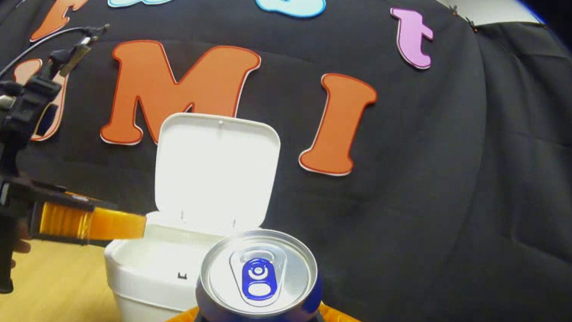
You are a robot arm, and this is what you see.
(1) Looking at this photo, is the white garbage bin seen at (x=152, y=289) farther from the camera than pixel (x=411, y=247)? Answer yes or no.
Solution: No
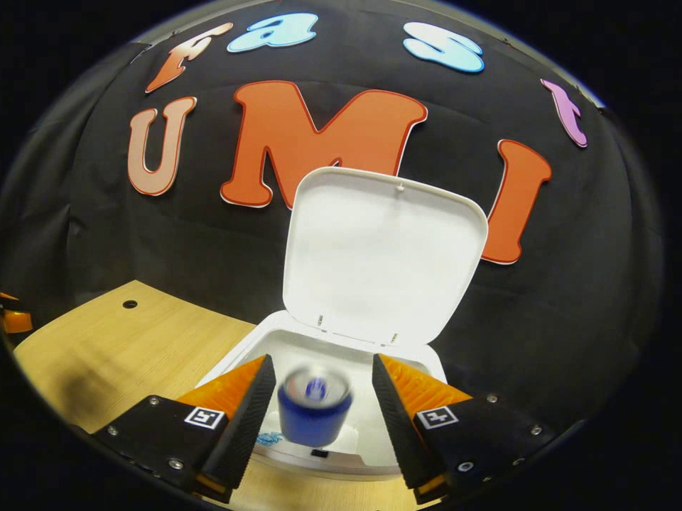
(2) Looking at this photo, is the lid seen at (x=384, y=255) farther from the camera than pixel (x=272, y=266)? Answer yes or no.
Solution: No
